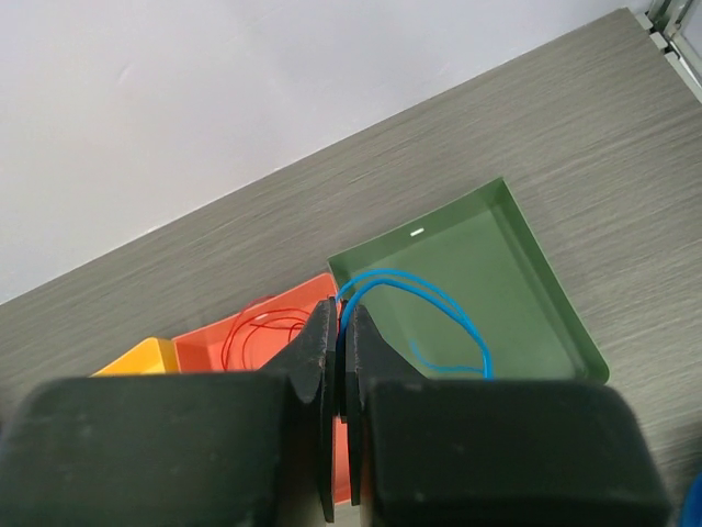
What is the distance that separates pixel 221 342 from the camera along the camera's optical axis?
19.10 inches

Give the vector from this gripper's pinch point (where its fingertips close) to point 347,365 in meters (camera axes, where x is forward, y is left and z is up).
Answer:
(-0.059, -0.002, -0.004)

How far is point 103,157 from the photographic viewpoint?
1.385ft

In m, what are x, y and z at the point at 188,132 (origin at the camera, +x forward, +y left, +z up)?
(0.428, 0.165, 0.131)

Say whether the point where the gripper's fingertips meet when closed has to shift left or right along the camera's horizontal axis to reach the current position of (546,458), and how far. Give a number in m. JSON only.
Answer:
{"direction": "right", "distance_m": 0.017}

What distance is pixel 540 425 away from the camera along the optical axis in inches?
1.27

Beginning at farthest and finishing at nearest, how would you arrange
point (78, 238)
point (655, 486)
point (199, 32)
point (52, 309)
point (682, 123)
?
point (52, 309)
point (78, 238)
point (682, 123)
point (199, 32)
point (655, 486)

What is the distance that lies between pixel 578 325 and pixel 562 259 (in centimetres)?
8.3

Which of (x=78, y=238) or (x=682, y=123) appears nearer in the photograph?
(x=682, y=123)

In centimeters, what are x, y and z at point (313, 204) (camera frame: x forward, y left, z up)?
(51.2, 4.7, 6.9)

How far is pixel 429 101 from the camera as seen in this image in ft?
1.66

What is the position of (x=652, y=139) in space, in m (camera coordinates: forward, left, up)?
(0.426, -0.301, 0.123)

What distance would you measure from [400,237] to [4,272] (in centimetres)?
50.6

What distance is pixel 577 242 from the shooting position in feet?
1.38

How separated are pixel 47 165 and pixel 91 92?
0.10 metres

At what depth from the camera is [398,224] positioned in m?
0.48

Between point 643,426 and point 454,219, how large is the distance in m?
0.25

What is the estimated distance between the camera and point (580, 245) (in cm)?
41.9

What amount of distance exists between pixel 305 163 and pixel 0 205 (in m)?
0.32

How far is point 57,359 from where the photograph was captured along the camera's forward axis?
555 millimetres

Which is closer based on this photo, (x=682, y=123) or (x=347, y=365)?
(x=347, y=365)

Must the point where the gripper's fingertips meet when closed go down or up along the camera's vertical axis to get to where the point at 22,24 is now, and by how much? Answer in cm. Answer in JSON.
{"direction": "up", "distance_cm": 18.0}

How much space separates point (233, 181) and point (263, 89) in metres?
0.15

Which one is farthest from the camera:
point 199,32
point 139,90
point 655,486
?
point 139,90

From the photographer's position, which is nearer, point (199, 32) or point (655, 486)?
point (655, 486)

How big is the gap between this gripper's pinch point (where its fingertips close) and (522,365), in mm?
312

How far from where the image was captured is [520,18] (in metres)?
0.43
